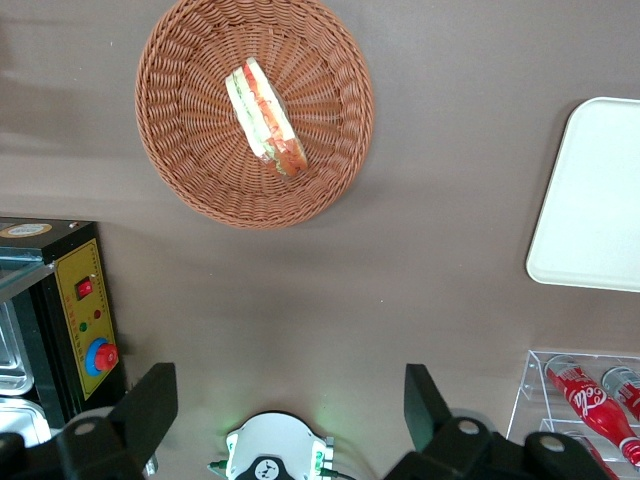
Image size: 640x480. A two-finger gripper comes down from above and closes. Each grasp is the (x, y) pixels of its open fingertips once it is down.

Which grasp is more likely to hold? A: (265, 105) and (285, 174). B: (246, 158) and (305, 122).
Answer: B

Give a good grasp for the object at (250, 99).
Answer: [[252, 161], [298, 114]]

